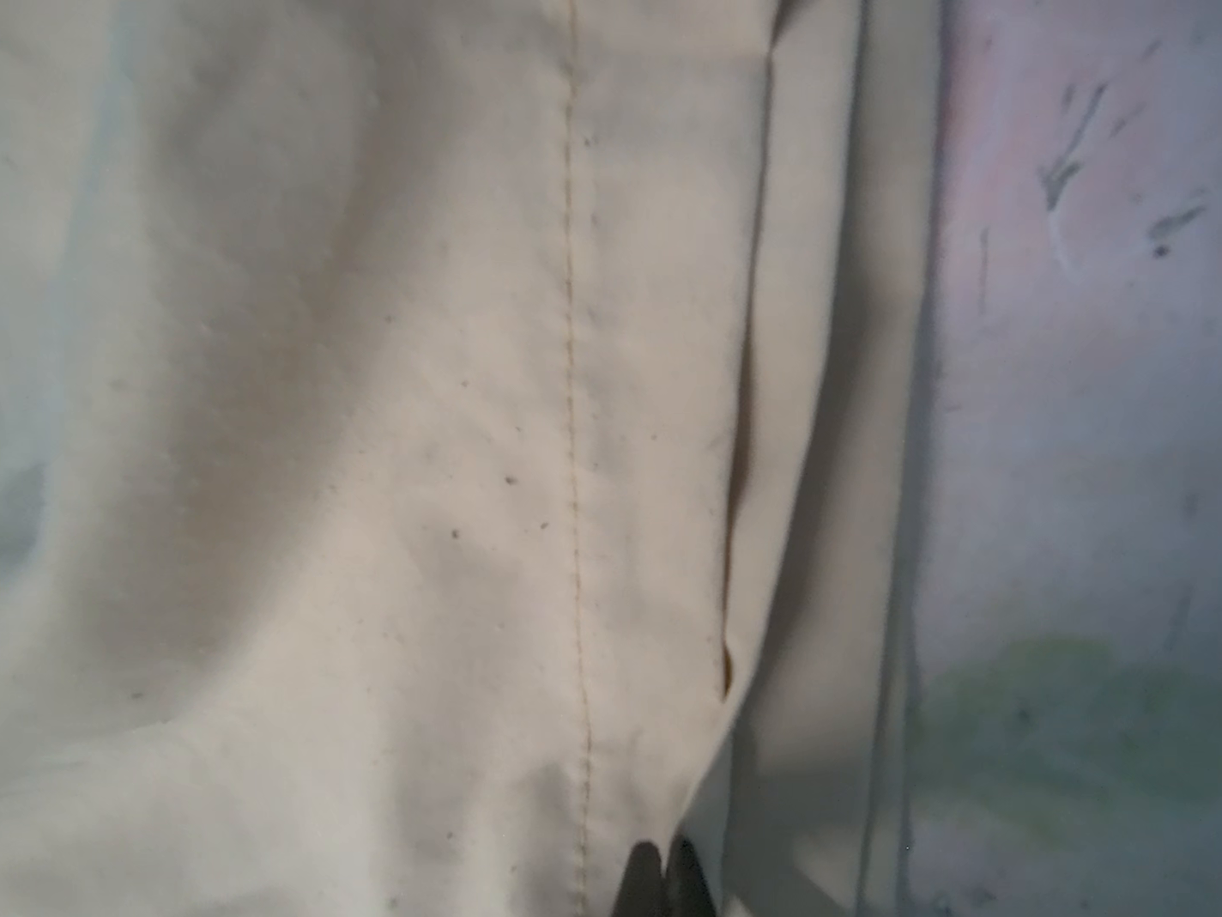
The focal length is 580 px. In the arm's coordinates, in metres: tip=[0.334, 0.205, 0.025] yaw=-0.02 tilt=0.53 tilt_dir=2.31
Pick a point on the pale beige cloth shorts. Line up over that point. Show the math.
Pale beige cloth shorts: at (264, 447)
Spot straight below the gripper: (647, 868)
Offset right in the picture ≈ -0.055 m
Offset up in the picture ≈ 0.064 m
Picture right, in the arm's axes = (cos(yaw), sin(yaw)) = (cos(-0.02), sin(-0.02)) = (1.000, -0.020)
Picture up, in the arm's axes = (-sin(yaw), cos(yaw)) = (0.020, 1.000)
Move = offset right × picture right + offset up × picture up = -0.055 × (1.000, -0.020) + 0.064 × (0.020, 1.000) = (-0.054, 0.065) m
Target = tip + move = (0.334, 0.205) + (-0.054, 0.065) = (0.280, 0.270) m
Distance to move = √((-0.054)² + 0.065²) = 0.085 m
Lined up before the move (within 0.02 m)? 0.085 ≥ 0.02, so no
